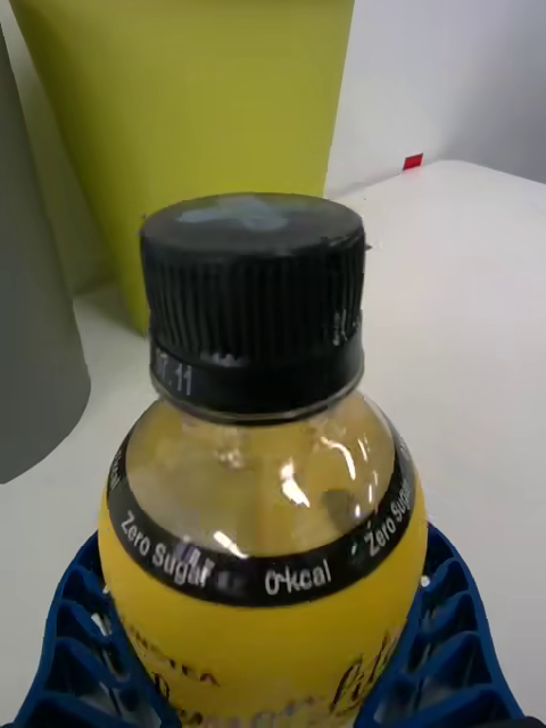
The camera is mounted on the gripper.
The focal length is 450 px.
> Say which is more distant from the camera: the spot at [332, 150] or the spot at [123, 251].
In this photo, of the spot at [332, 150] and the spot at [123, 251], the more distant one is the spot at [332, 150].
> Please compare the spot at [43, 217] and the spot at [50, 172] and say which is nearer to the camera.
Of the spot at [43, 217] and the spot at [50, 172], the camera is closer to the spot at [43, 217].
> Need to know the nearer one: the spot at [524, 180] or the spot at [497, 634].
Of the two, the spot at [524, 180] and the spot at [497, 634], the one nearest the camera is the spot at [497, 634].
